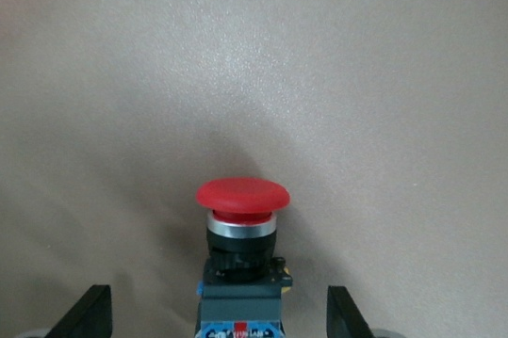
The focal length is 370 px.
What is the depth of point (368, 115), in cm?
16.9
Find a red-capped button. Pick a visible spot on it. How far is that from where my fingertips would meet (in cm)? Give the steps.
Where the fingertips would meet: pixel (220, 293), depth ≈ 16.4 cm
Red-capped button: pixel (245, 199), depth ≈ 14.0 cm
Forward = object depth − fingertip depth = 14.0 − 16.4 = -2.4 cm
Right of the fingertips ≈ 1.1 cm
Down from the fingertips ≈ -4.6 cm
Total distance = √(forward² + right² + down²) = √((-2.4)² + 1.1² + (-4.6)²) = 5.3 cm
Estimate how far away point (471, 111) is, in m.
0.171
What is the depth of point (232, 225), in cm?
14.0
